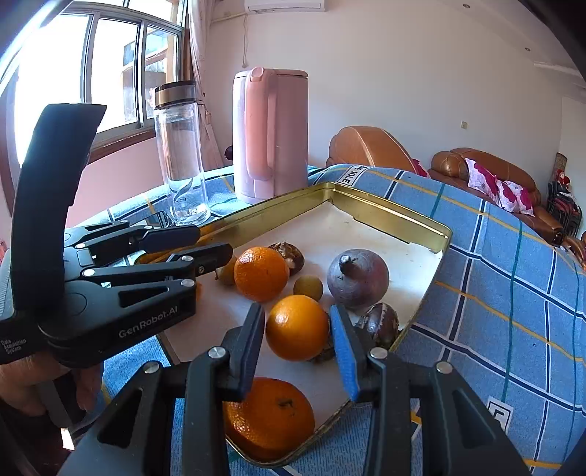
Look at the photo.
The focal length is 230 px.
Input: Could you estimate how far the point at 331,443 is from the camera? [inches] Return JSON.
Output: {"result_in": 4.0}
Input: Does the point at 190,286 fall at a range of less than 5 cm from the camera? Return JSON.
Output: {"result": false}
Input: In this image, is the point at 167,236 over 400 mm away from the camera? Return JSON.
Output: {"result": false}
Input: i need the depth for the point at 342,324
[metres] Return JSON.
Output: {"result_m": 0.096}
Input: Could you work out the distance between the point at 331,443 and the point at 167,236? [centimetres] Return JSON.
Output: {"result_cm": 19.0}
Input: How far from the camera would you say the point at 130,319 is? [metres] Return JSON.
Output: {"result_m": 0.069}
